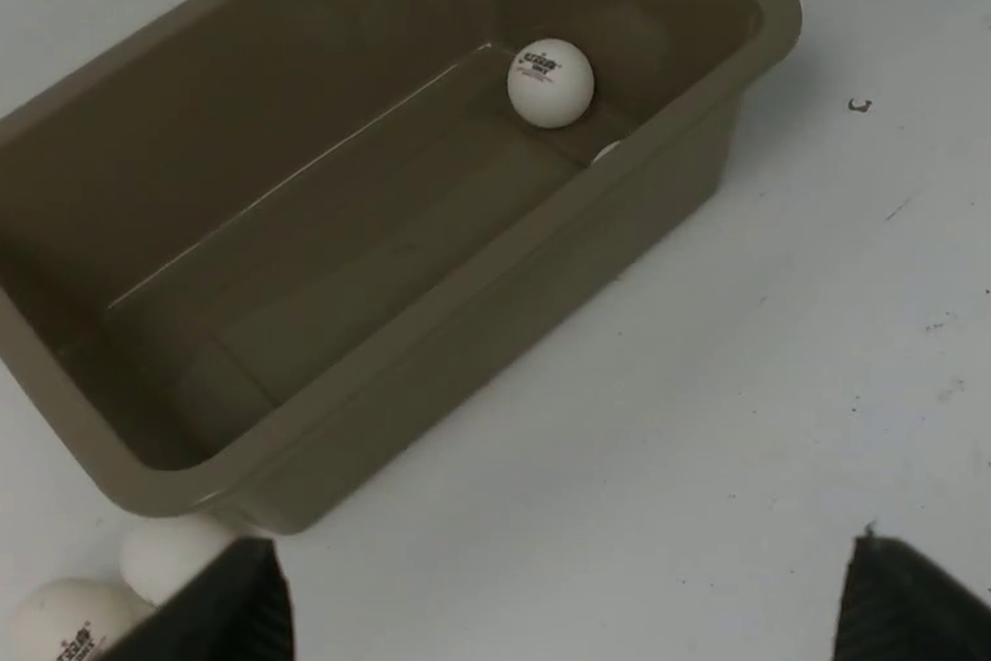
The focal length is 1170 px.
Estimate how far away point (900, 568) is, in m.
0.106
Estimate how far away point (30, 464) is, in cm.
51.0
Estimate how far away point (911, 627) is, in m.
0.097
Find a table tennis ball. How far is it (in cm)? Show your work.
Position in the image: (551, 73)
Endpoints: (550, 39), (550, 127)
Span in pixels = 127 - 39 = 88 px
Actual span ~ 4.1 cm
Distance from the camera = focal length * actual span / span in pixels = 1170 * 4.1 / 88 = 54.5 cm
